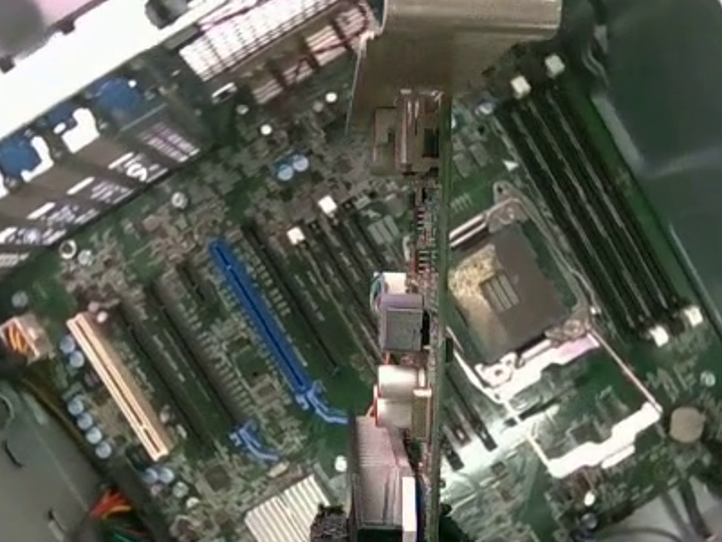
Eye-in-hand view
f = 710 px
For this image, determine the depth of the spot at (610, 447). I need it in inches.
The depth is 13.1 in.

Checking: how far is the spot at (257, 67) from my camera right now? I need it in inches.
That's 14.1 in.

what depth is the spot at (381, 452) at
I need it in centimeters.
It's 14.1 cm away.

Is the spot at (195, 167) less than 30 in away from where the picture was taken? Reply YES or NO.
YES

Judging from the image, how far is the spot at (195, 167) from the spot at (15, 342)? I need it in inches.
Close to 5.0 in.

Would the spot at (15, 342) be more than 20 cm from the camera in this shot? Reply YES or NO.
YES

